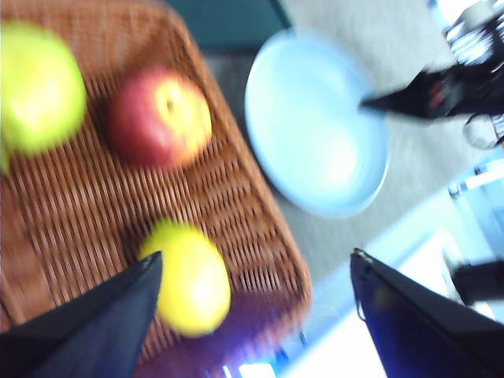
Hit the basket located at (79, 209) sideways toward the nearest side edge of the frame. Which way is that, left or right?
left
Pushing it away from the image centre, which direction does the basket located at (79, 209) go: right or left?
left
